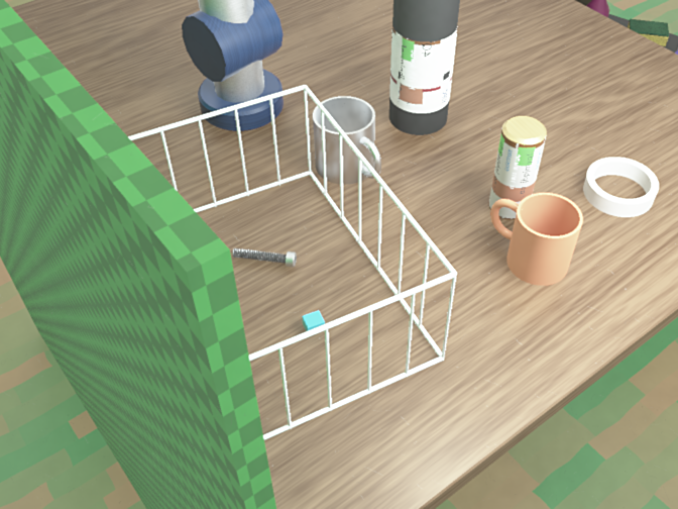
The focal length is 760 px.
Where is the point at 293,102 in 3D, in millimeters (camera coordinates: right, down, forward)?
(-71, -234, 1169)

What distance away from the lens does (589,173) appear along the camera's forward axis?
39.86 inches

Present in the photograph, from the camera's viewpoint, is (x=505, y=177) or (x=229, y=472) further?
(x=505, y=177)

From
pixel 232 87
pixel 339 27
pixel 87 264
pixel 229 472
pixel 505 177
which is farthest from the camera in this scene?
pixel 339 27

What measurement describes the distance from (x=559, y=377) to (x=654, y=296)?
176 millimetres

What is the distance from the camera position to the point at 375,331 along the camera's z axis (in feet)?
2.854

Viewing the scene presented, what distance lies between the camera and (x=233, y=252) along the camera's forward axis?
940 millimetres

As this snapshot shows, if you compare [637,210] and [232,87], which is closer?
[637,210]

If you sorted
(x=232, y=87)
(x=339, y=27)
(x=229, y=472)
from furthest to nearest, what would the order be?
(x=339, y=27), (x=232, y=87), (x=229, y=472)

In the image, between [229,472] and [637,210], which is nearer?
[229,472]

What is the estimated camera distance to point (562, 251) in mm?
871

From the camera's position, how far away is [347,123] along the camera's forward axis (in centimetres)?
106.2

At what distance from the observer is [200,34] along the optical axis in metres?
1.032

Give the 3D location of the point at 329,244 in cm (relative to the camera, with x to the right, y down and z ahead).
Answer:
(-1.2, -1.2, 96.4)

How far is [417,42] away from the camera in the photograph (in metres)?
0.999

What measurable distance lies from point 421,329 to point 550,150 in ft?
1.255

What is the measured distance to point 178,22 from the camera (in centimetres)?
133.1

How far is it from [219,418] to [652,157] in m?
0.874

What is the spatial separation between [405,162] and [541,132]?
0.228 metres

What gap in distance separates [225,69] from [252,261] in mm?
277

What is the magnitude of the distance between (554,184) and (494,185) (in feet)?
0.392

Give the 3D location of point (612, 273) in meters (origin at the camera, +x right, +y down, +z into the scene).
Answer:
(0.337, 0.023, 0.923)

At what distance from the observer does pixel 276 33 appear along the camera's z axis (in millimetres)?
1066
